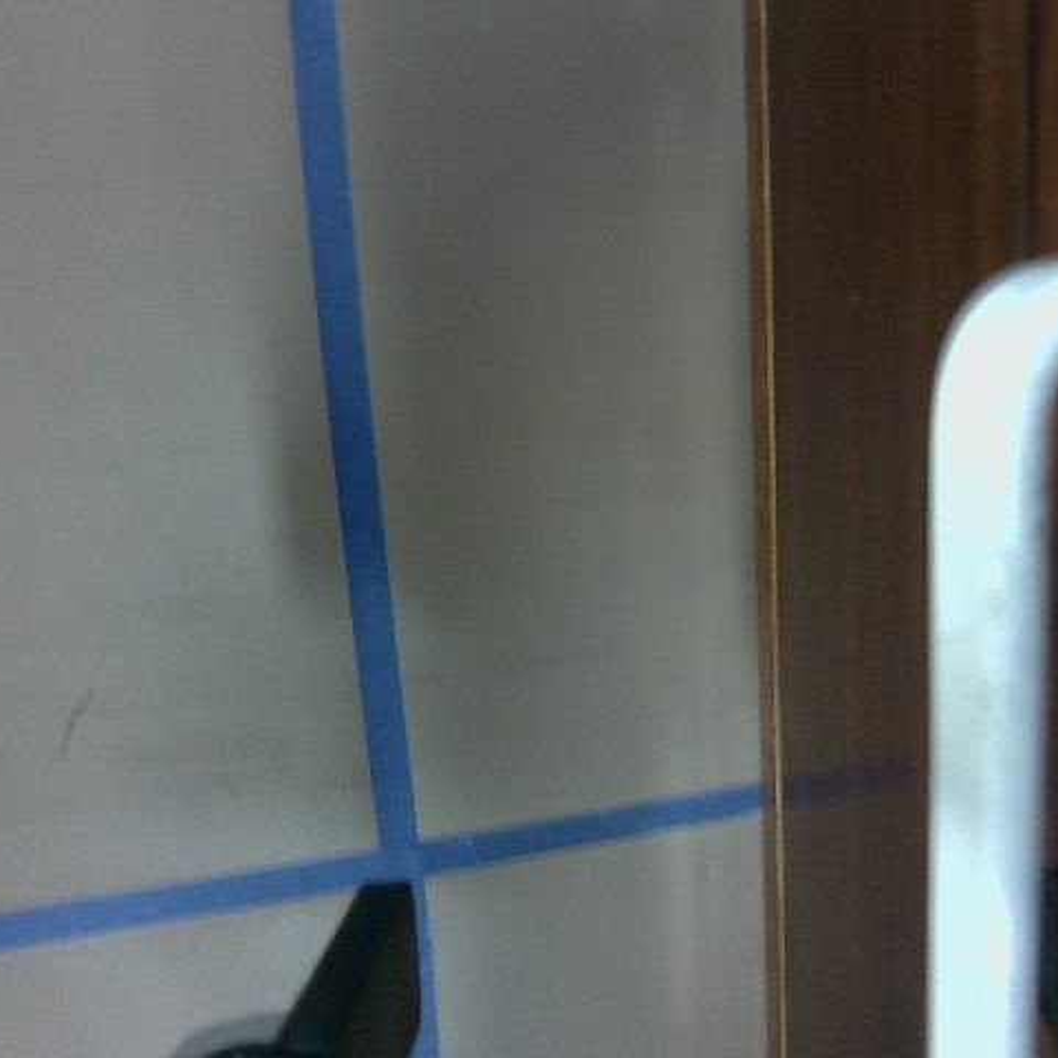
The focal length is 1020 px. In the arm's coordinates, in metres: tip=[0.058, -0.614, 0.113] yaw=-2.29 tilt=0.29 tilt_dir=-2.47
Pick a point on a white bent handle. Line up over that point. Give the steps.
White bent handle: pixel (984, 660)
Where the gripper would land: (565, 680)
Gap right in the picture ≈ 0.020 m
Gap up in the picture ≈ 0.047 m
Picture right, in the arm's axes = (cos(yaw), sin(yaw)) = (cos(-2.29), sin(-2.29)) = (-0.659, -0.752)
Picture up, in the arm's axes = (-sin(yaw), cos(yaw)) = (0.752, -0.659)
Move = gap right × picture right + gap up × picture up = 0.020 × (-0.659, -0.752) + 0.047 × (0.752, -0.659) = (0.022, -0.046) m
New position = tip + move = (0.058, -0.614) + (0.022, -0.046) = (0.080, -0.660) m
Distance to move = √(0.022² + (-0.046)²) = 0.051 m
Lined up to begin with (within 0.02 m)? 0.051 ≥ 0.02, so no
